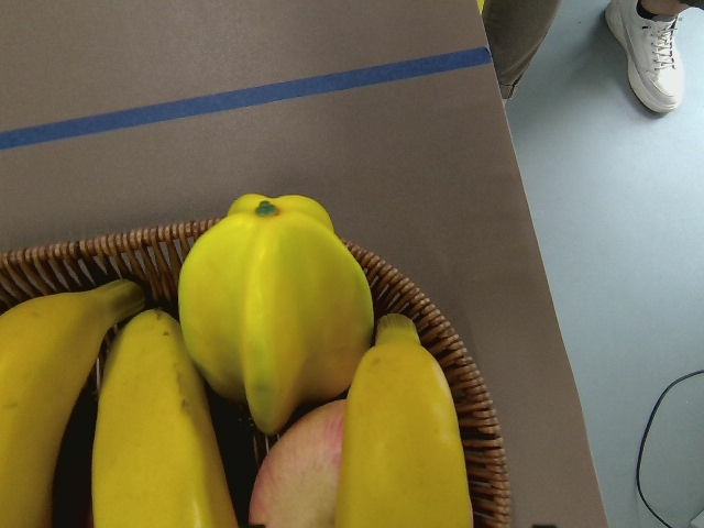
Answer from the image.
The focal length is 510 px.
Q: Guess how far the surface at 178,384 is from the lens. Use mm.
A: 185 millimeters.
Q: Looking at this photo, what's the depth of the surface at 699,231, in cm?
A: 112.8 centimeters.
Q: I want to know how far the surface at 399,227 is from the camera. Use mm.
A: 264 millimeters.
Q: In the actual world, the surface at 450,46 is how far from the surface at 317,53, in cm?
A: 7.3 centimeters.
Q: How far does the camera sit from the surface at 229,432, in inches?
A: 8.8 inches.
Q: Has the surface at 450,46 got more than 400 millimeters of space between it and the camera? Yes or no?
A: No.
